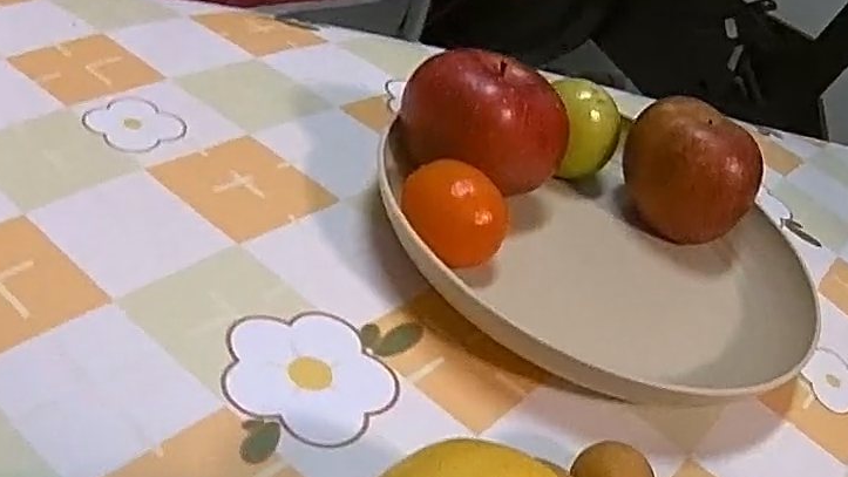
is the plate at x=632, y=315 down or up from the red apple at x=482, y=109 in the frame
down
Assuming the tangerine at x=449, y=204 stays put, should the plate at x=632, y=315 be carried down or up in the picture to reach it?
up
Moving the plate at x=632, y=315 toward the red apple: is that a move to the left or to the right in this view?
left
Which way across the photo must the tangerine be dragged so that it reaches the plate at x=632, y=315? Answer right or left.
right
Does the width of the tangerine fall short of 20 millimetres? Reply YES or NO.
NO
